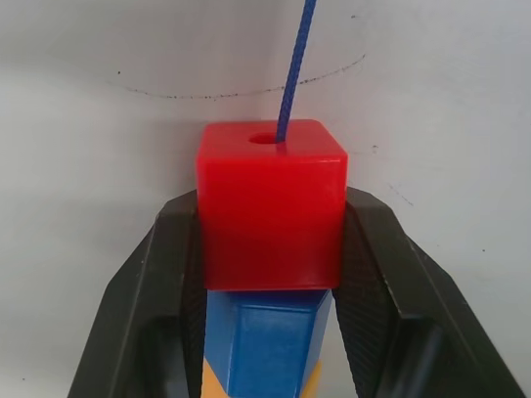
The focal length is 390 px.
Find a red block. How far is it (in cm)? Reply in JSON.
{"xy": [270, 197], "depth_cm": 7.6}
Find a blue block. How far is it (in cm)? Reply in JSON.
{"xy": [263, 334], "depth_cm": 8.9}
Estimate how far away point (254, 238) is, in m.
0.078
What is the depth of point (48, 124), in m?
0.107
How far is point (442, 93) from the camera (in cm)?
10.2
